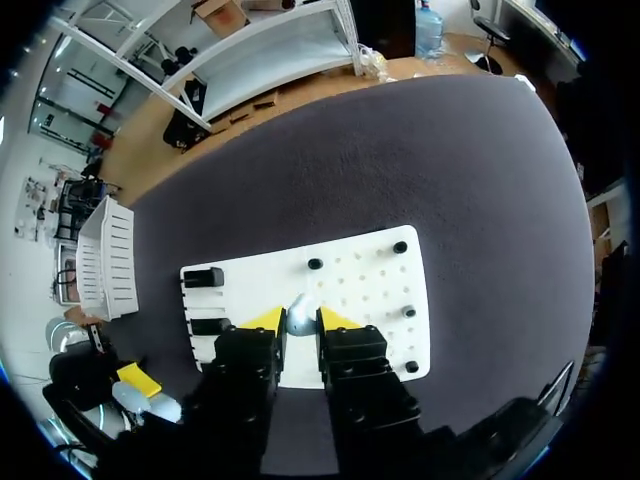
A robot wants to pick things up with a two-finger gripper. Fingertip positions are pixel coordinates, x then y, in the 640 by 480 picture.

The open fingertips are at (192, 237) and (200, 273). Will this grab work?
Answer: No

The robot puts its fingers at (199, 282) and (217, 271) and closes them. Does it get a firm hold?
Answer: No

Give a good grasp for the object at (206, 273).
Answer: [[206, 260], [210, 295]]

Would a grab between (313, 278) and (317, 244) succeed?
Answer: No

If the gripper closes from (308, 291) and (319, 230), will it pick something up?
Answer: No

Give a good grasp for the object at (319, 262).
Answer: [[295, 271], [338, 255]]

